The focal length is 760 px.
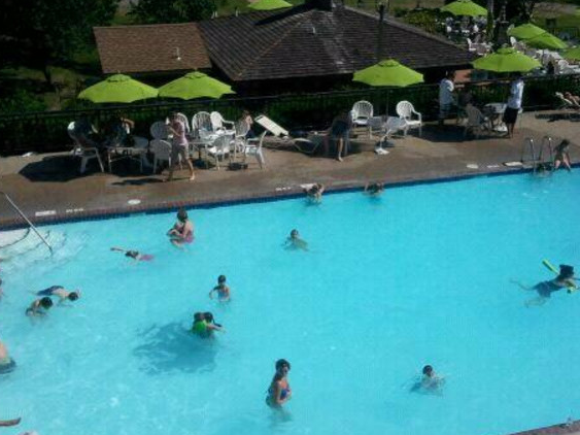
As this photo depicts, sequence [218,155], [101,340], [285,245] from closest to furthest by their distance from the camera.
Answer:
[101,340] → [285,245] → [218,155]

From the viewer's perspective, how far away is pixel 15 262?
1527 cm

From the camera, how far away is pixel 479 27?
117 ft

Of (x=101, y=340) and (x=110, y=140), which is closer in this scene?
(x=101, y=340)

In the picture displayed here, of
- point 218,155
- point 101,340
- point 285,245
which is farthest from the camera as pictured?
point 218,155

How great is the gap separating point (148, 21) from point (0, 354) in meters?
25.3

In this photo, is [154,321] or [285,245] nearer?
[154,321]

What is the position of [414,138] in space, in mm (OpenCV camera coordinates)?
(3587, -2269, 21777)

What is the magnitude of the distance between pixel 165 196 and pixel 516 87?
10.5 meters

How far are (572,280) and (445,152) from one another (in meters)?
6.52

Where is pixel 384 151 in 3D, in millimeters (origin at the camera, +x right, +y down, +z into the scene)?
(2598, -1823, 20751)

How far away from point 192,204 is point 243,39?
29.9ft

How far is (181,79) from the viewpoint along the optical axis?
19.1 m

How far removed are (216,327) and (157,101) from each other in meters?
10.4

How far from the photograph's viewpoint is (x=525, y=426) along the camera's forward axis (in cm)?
1160

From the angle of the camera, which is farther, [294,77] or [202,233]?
[294,77]

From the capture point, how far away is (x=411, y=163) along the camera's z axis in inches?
785

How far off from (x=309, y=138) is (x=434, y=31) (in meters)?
16.2

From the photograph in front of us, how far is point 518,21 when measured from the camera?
37.6 meters

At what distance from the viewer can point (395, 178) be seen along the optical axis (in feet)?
62.4

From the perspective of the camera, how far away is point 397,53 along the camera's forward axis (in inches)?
927

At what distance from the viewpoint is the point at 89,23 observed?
3013cm

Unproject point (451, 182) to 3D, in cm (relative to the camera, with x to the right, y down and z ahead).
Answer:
(414, -88, 1936)
